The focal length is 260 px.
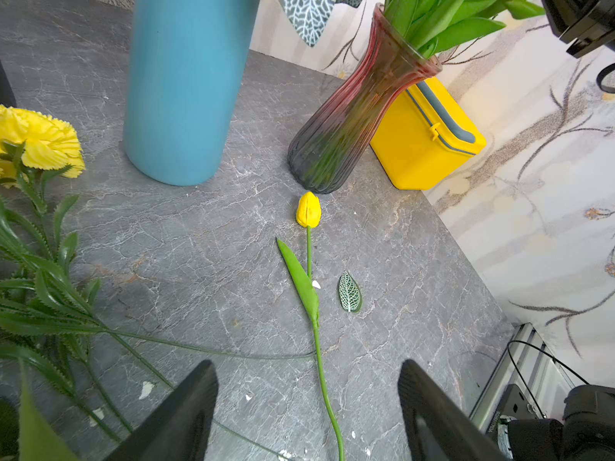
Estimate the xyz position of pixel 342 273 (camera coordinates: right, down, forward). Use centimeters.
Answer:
(4.8, 5.5, 35.1)

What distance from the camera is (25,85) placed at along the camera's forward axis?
0.250 m

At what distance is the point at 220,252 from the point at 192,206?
0.058m

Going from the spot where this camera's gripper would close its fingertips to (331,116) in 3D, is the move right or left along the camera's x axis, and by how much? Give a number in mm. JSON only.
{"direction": "right", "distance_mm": 31}

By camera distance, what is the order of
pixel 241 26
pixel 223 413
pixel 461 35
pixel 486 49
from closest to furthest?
pixel 241 26
pixel 223 413
pixel 461 35
pixel 486 49

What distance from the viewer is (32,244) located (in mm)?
190

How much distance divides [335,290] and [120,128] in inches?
12.02

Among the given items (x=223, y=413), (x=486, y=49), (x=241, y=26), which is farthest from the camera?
(x=486, y=49)

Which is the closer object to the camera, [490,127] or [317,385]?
[317,385]

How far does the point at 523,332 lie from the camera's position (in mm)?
539

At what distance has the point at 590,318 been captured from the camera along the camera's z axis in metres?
0.504

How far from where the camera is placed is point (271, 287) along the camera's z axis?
286mm

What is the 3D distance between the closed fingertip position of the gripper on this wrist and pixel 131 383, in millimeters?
166

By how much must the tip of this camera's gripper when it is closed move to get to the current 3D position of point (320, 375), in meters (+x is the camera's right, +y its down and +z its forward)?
(0.014, 0.086, 0.164)

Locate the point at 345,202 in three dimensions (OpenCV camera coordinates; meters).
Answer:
(0.065, -0.045, 0.439)

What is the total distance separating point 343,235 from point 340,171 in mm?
90

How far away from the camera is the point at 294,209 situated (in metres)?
0.365

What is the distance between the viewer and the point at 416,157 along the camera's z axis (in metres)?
0.511

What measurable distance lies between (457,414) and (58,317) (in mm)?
213

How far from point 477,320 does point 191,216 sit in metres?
0.503

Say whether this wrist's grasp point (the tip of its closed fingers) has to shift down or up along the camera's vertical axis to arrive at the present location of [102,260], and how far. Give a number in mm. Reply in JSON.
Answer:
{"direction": "up", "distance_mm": 26}

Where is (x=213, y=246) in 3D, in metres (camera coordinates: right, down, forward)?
(-0.100, 0.016, 0.273)

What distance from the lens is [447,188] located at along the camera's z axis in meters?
0.652

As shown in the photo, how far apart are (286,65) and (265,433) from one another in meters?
0.615

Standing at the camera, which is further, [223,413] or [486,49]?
[486,49]

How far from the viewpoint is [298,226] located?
1.159 feet

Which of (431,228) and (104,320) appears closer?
(104,320)
